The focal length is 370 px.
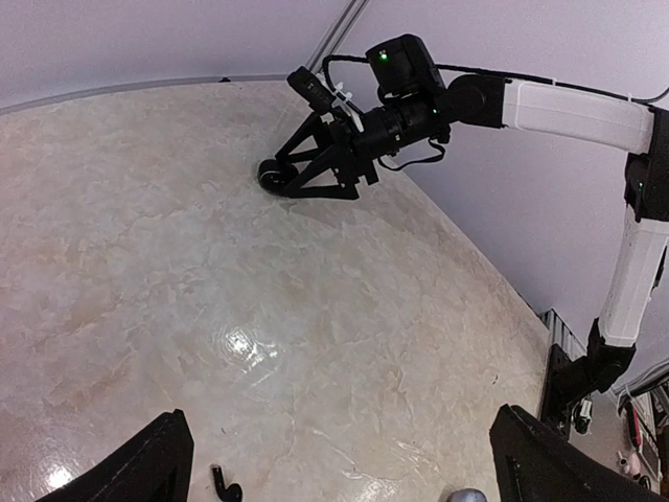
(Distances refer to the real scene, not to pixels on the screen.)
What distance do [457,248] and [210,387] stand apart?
0.472m

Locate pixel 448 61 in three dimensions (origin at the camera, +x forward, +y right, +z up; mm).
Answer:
(622, 217, 365)

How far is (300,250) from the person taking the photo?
1.309 ft

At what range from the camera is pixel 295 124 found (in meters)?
0.571

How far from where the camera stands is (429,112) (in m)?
0.388

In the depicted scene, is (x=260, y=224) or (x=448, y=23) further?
(x=448, y=23)

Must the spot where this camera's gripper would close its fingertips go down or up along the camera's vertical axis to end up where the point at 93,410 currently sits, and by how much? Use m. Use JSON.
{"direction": "down", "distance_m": 0.056}

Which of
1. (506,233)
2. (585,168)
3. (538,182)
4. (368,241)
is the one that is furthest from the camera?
(506,233)

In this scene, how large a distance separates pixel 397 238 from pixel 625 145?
1.067 feet

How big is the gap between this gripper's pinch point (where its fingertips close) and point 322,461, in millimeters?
205

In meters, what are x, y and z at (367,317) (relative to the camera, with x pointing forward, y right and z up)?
(0.390, 0.034, -0.070)

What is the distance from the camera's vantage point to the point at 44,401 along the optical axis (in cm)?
17.8

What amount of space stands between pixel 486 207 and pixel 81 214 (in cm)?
67.0

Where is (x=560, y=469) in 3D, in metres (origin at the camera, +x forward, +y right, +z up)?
(0.059, 0.048, -0.046)

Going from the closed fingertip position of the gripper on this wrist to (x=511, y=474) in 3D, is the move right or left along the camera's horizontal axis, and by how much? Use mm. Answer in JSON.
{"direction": "right", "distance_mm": 47}

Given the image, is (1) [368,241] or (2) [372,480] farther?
(1) [368,241]

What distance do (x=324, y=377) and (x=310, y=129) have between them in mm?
291

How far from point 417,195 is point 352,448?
467mm

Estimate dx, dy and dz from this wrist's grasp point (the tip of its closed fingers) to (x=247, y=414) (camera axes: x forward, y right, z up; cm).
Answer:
(16.3, -6.9, -7.3)

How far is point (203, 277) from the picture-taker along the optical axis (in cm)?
31.3

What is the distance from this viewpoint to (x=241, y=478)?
22.3 centimetres

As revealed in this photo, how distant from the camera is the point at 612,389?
2.068 feet

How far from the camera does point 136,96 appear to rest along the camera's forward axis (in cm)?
40.9

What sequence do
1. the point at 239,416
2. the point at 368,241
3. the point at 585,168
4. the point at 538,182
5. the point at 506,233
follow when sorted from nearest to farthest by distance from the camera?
the point at 239,416, the point at 368,241, the point at 585,168, the point at 538,182, the point at 506,233

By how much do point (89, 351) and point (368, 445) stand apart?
9.42 inches

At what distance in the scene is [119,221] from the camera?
11.67 inches

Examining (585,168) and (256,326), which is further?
(585,168)
